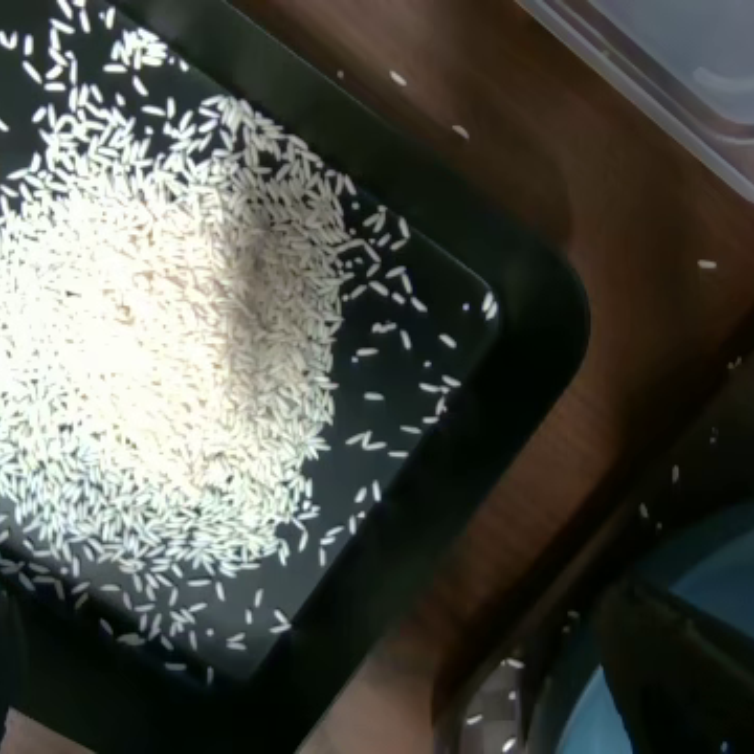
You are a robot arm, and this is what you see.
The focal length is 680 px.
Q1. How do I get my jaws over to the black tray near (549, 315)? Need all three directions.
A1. 7.3 cm to the right, 0.1 cm up, 11.8 cm forward

